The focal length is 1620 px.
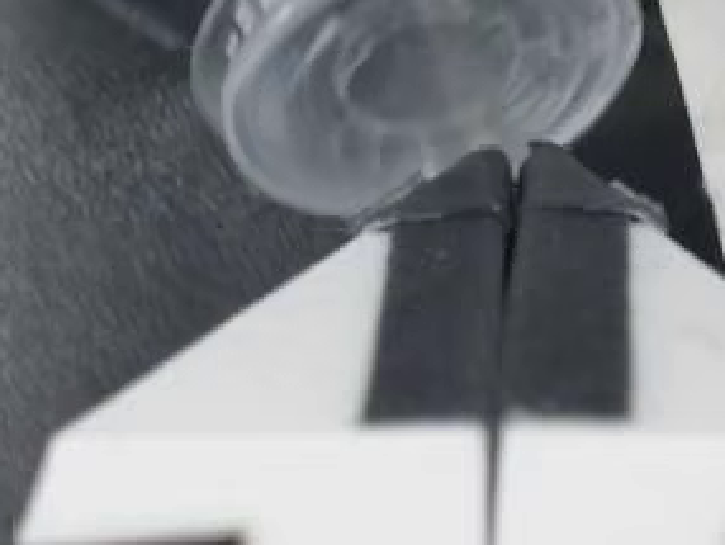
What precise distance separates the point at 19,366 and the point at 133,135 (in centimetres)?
3.2

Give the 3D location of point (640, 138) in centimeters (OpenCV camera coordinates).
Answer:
(3.1, -1.5, 18.1)

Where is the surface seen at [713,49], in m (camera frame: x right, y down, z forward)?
(0.040, -0.025, 0.179)

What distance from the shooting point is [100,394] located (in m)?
0.200

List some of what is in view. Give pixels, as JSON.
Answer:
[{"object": "snap-on lid", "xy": [411, 64]}]

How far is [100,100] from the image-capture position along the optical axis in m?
0.203

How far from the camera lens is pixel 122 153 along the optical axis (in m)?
0.202

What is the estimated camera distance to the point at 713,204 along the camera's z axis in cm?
17.8

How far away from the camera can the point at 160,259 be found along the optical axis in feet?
0.653

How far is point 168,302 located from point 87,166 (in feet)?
0.067

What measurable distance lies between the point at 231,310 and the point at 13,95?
0.041 m

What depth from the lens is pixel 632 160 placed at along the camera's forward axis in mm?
181

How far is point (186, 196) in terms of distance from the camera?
0.652ft

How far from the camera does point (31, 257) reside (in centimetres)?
20.5
